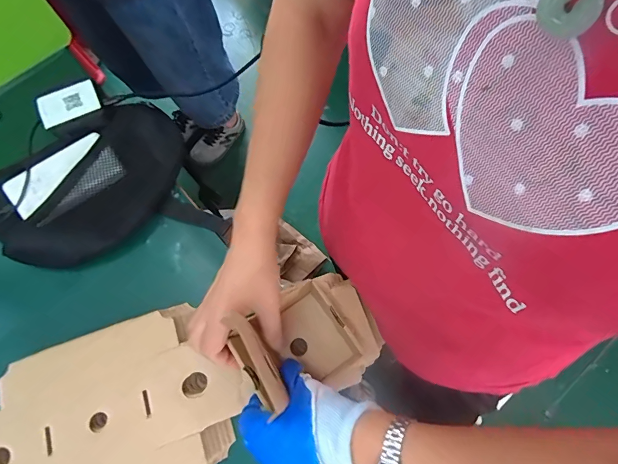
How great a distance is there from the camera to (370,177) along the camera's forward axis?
291 millimetres

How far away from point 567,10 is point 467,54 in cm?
4.5

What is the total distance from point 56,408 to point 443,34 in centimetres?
52.9

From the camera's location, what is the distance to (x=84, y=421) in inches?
17.33

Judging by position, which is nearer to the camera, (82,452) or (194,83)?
(82,452)

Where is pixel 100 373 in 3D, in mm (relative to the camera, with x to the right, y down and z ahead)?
(-239, 163, 456)

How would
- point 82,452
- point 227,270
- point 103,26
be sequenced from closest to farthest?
point 227,270
point 82,452
point 103,26

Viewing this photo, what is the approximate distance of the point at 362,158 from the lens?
290 mm

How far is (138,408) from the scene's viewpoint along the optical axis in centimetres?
43.8

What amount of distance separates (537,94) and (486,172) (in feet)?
0.141

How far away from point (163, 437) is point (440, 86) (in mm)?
439

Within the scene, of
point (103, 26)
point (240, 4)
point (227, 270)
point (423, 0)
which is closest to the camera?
point (423, 0)

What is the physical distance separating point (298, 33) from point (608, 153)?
265 millimetres

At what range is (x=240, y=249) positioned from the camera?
38.2cm

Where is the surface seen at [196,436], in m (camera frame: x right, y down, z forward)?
(-0.121, 0.224, 0.424)

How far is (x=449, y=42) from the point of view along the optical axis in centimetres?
17.8

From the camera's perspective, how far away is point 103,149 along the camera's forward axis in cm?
54.0

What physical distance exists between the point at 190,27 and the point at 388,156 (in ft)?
2.659

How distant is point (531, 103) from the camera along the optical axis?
0.161m

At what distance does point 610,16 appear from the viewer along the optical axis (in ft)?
0.417

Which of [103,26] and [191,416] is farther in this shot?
[103,26]

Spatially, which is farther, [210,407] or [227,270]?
[210,407]

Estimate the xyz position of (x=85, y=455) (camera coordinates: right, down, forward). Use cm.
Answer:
(-23.9, 24.1, 42.7)
